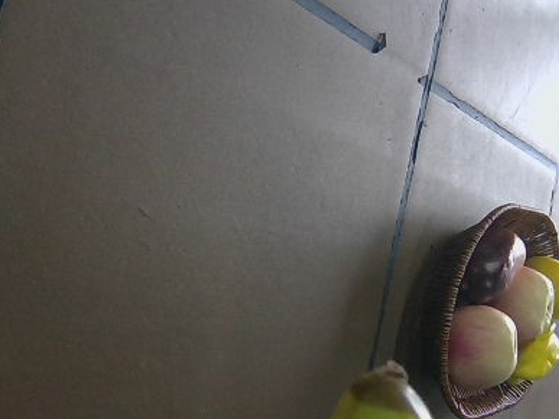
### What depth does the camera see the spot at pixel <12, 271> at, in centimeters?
about 32.2 centimeters

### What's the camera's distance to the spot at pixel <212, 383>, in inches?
about 17.3 inches

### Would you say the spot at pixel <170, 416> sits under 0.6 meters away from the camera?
yes

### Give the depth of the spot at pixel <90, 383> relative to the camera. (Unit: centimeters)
about 36.5 centimeters

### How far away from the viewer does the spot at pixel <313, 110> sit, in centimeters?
about 48.4 centimeters

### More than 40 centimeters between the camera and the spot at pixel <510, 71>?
yes

